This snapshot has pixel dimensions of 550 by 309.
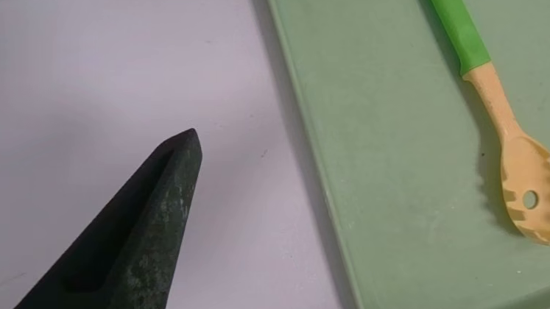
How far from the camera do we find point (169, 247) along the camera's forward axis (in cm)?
10.4

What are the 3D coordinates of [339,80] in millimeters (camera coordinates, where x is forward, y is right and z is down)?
(237, 33, -37)

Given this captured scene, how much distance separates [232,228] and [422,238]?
95 millimetres

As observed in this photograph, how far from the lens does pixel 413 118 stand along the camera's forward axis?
237mm

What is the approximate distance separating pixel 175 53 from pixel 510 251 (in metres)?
0.197

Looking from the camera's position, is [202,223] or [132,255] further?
[202,223]

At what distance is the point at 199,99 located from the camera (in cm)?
23.7

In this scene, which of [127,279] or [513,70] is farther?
[513,70]

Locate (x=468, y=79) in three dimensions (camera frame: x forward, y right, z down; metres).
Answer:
(0.231, 0.099, -0.039)

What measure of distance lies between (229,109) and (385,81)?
0.080 metres

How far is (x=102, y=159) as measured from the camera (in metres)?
0.234

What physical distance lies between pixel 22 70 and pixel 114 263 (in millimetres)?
185

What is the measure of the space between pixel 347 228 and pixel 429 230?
42 mm

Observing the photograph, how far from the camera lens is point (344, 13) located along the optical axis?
24.0 cm

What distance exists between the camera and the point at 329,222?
234 mm

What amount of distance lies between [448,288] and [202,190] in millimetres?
132

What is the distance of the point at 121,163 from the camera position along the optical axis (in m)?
0.234

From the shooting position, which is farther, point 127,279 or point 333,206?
point 333,206

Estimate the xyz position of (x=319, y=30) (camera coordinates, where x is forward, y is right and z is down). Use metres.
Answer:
(0.239, 0.023, -0.062)

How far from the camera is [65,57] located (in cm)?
23.7

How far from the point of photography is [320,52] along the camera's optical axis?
238mm
